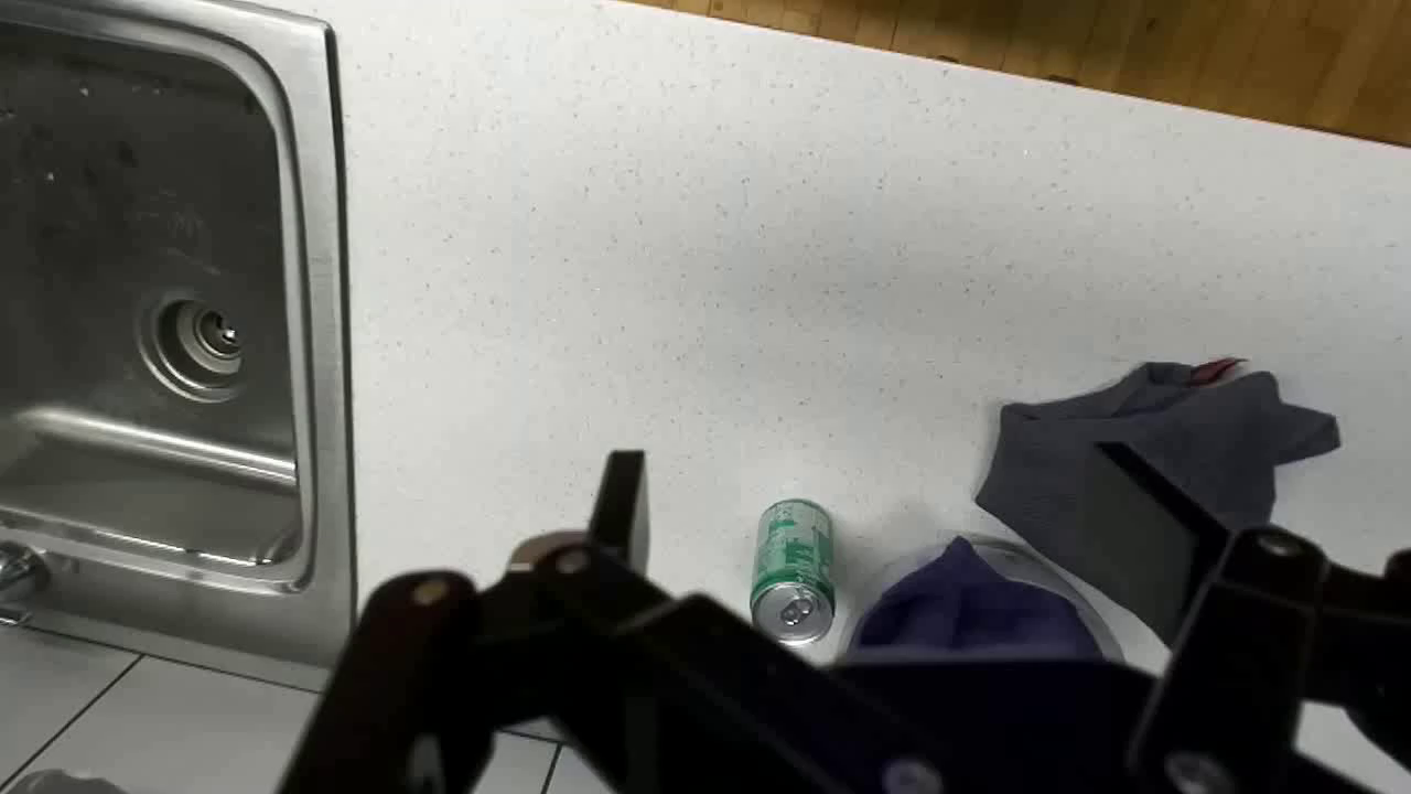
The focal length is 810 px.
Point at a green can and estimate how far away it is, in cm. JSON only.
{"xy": [790, 593], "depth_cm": 52.7}
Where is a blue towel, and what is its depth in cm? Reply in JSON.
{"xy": [952, 610], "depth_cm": 55.9}
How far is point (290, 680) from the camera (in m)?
0.735
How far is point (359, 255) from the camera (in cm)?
57.1
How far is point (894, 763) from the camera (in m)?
0.072
